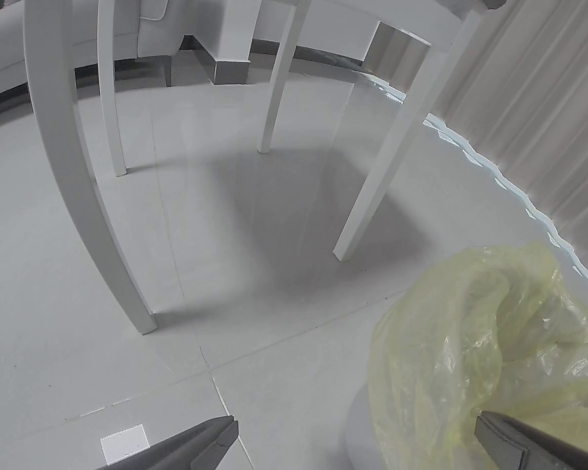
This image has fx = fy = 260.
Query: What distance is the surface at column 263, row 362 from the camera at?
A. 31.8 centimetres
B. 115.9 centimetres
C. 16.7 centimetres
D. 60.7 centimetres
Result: A.
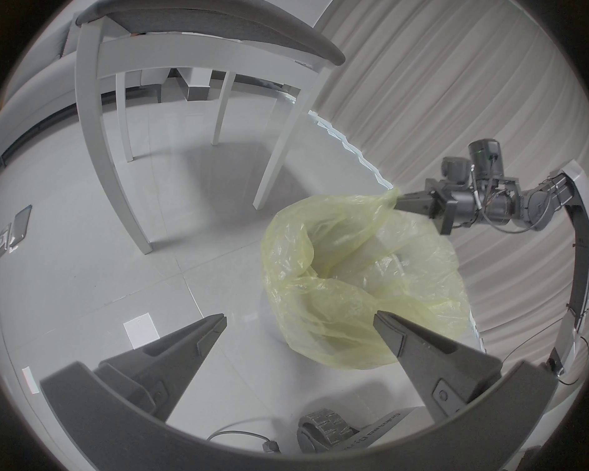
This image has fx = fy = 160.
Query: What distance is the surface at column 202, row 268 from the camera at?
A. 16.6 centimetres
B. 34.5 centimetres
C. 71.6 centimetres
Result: B.
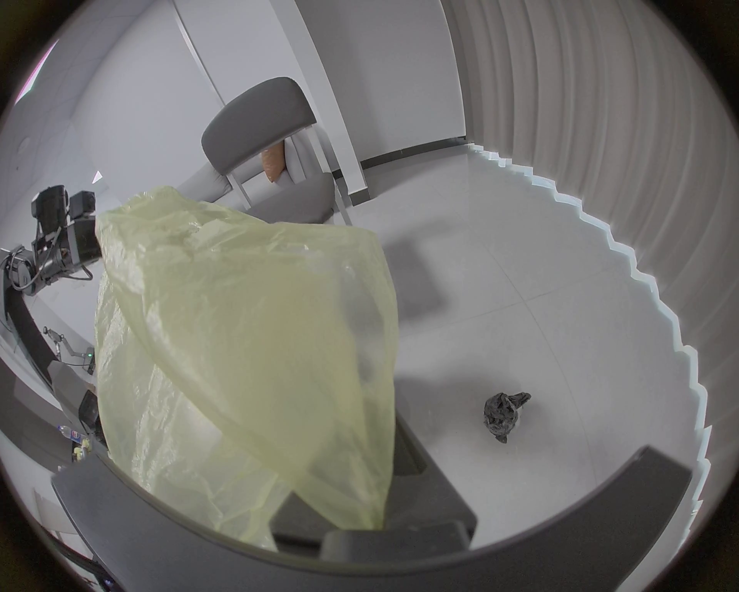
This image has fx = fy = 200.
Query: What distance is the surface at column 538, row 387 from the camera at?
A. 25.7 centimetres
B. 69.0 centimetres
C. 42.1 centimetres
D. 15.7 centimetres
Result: C.
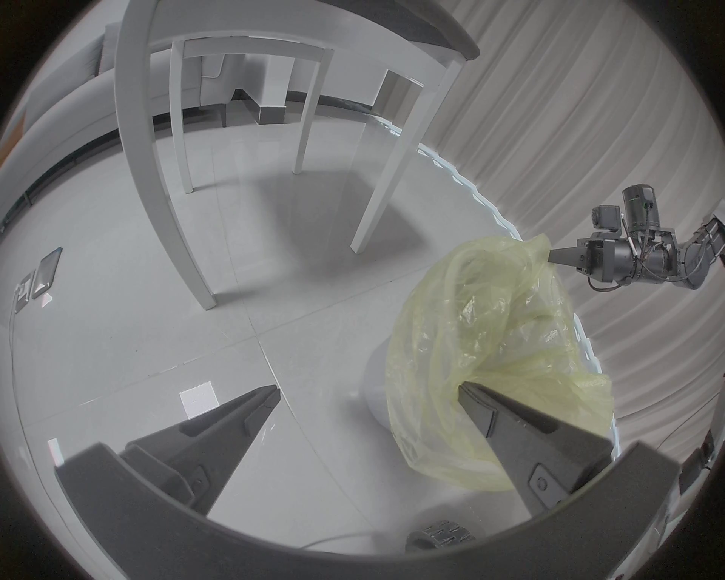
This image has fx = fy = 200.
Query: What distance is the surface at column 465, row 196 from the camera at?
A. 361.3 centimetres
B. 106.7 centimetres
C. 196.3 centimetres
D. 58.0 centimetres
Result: B.
